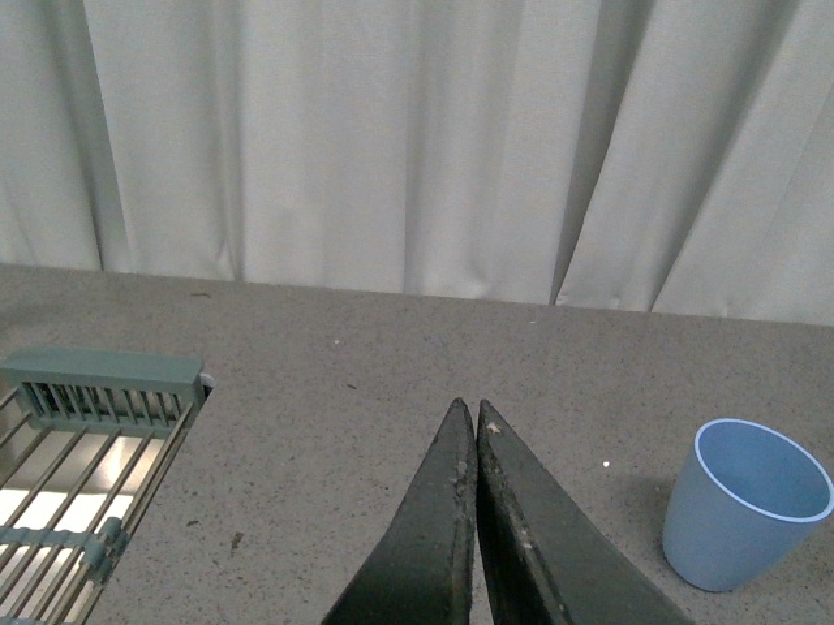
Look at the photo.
Query: Tell me the sideways offset of the blue cup relative to the end effector.
1: left by 18.9 cm 2: right by 18.9 cm
Result: 2: right by 18.9 cm
Query: The blue cup is how far from the camera?
1: 64.9 cm 2: 29.7 cm
Result: 2: 29.7 cm
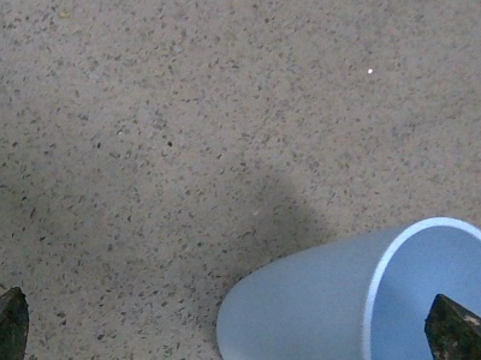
Query: Tell me the sideways offset of the blue cup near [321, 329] relative to the end effector.
1: right by 3.1 cm 2: left by 3.1 cm
Result: 1: right by 3.1 cm
Query: The blue cup is how far from the camera?
1: 47.9 cm 2: 26.0 cm 3: 14.1 cm
Result: 3: 14.1 cm
